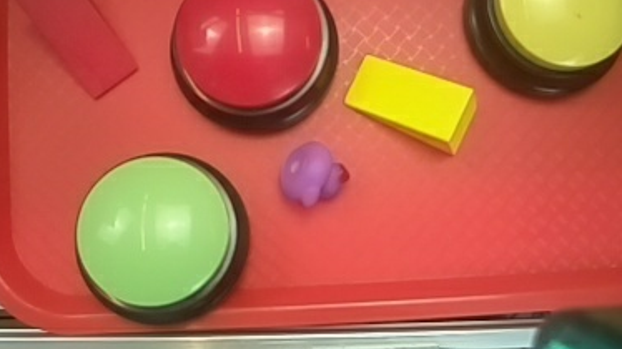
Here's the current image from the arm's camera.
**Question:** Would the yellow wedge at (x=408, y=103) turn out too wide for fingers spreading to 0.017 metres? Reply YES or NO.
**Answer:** YES.

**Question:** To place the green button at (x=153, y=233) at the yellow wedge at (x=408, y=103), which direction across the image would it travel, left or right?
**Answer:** Right.

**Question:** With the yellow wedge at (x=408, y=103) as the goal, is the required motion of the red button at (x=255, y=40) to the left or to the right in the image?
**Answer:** Right.

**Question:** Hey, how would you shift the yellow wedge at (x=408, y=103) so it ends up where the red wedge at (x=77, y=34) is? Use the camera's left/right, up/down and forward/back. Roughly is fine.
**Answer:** Left 0.18 metres / up 0.04 metres / forward 0.01 metres.

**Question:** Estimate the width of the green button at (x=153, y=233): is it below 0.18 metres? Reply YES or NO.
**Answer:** YES.

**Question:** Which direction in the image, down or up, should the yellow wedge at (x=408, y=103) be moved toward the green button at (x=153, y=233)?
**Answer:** Down.

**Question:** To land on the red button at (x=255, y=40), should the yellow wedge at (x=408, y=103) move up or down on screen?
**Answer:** Up.

